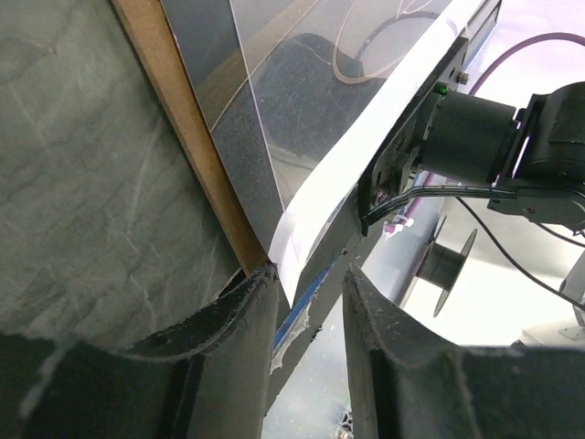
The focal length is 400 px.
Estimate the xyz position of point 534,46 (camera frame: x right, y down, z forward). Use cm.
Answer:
(30.6, -21.9, 47.1)

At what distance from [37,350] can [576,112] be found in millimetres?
283

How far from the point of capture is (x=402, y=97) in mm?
246

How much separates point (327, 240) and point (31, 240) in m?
0.16

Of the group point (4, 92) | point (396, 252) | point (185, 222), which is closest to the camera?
point (4, 92)

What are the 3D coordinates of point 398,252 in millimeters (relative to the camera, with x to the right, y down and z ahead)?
(127, 40, 461)

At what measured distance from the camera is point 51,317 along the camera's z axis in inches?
3.59

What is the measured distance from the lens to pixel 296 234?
17.3 cm

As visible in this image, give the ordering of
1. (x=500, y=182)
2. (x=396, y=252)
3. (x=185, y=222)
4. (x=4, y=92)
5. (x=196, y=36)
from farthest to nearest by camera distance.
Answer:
(x=396, y=252)
(x=500, y=182)
(x=185, y=222)
(x=196, y=36)
(x=4, y=92)

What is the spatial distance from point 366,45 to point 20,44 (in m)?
0.14

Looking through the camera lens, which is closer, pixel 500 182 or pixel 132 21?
pixel 132 21

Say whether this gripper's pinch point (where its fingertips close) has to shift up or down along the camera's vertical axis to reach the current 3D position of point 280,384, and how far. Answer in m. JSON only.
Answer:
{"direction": "down", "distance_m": 0.082}

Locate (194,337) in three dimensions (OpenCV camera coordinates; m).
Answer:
(-0.019, 0.023, 0.079)

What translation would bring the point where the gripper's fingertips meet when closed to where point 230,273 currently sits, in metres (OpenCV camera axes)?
(-0.030, 0.002, 0.001)

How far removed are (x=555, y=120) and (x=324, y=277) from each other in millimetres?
175

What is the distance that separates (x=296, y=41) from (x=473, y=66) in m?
0.39

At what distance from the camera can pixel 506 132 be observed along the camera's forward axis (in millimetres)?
253

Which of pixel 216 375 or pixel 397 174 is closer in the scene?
pixel 216 375

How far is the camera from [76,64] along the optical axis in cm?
7.5

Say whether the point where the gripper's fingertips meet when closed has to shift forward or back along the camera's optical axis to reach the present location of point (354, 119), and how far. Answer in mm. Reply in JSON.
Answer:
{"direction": "forward", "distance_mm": 46}

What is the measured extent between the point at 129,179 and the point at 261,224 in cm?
6.4

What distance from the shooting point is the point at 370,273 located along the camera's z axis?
0.36 m

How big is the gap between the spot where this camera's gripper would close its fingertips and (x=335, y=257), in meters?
0.10

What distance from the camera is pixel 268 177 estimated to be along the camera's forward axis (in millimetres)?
145

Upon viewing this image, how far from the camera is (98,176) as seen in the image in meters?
0.09

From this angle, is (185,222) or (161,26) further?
(185,222)

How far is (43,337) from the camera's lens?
0.09 meters
